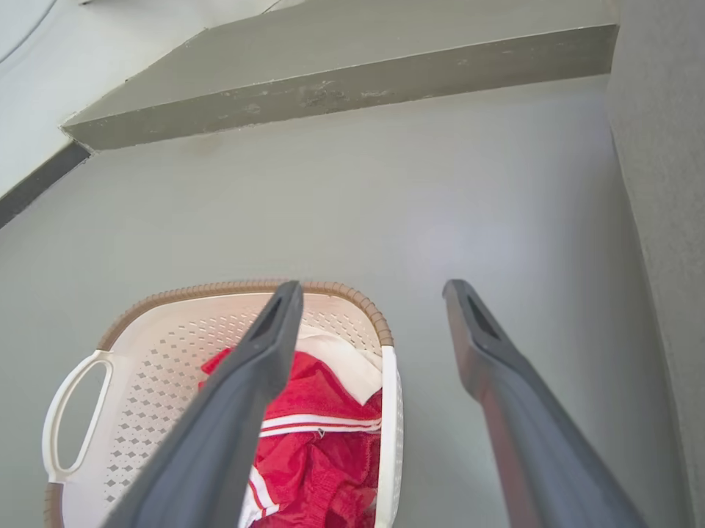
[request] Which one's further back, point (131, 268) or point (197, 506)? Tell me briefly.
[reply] I think point (131, 268).
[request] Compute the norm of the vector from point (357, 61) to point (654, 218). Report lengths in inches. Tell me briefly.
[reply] About 18.0in, straight-line.
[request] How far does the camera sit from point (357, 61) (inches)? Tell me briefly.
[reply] Somewhere near 21.3in.
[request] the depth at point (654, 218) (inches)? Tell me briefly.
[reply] I'd say 9.3in.
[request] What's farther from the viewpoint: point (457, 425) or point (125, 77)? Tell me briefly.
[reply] Point (125, 77) is the more distant one.
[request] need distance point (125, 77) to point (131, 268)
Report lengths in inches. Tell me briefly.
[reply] Best guess: 18.0in.
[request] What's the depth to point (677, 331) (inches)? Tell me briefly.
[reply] Maybe 8.3in.
